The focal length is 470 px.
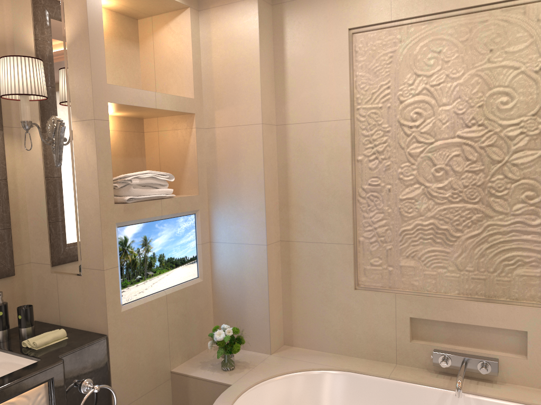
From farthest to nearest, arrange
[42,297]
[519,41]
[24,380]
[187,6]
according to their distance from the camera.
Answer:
1. [187,6]
2. [42,297]
3. [519,41]
4. [24,380]

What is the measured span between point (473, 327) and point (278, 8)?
189 cm

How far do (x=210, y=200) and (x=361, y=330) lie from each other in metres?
1.08

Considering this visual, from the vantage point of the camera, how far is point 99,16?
1.97m

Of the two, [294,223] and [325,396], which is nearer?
[325,396]

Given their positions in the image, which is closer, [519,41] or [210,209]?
[519,41]

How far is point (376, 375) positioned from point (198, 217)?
122 cm

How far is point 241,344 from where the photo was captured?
242 centimetres

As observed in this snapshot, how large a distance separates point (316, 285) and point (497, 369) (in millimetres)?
931

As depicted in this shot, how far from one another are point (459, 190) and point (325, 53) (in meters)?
0.95

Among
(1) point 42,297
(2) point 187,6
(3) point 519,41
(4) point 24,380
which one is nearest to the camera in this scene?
(4) point 24,380

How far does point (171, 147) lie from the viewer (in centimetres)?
264

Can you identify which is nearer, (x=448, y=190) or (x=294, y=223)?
(x=448, y=190)

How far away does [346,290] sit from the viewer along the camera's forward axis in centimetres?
245

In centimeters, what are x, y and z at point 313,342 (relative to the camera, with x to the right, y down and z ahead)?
(24, 77, 257)

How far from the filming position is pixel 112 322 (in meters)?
2.04

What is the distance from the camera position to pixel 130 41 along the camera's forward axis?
263 cm

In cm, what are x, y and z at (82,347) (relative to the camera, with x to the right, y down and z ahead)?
(-76, 59, 190)

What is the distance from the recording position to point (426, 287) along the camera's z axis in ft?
7.48

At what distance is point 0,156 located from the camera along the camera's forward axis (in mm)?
2064

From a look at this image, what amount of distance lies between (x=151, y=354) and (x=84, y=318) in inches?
14.6

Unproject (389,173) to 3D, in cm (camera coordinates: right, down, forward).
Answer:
(59, -14, 232)

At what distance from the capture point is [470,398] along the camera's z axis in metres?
2.05
